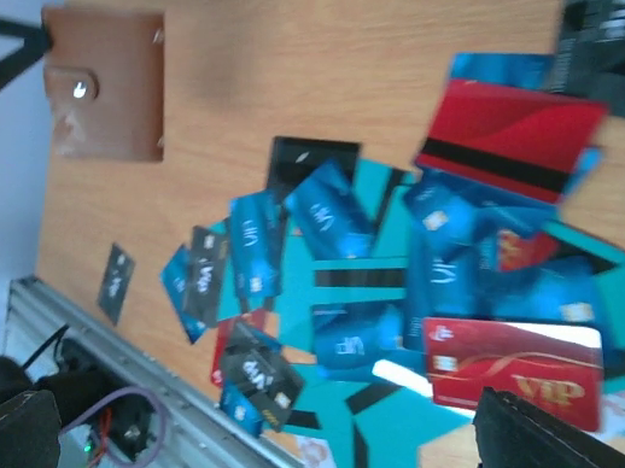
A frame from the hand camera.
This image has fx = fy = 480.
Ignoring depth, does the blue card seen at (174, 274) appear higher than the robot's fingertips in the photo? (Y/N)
Y
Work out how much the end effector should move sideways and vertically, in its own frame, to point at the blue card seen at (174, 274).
left: 9.2 cm, then down: 15.7 cm
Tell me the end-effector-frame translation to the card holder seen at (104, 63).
left: 11.3 cm, then up: 4.5 cm, then forward: 27.5 cm
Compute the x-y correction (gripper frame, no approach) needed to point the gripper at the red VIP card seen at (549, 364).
right: 14.5 cm, then down: 8.7 cm
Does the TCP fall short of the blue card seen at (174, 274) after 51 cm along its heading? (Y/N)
N
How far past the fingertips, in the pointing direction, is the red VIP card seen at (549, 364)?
around 12.1 cm
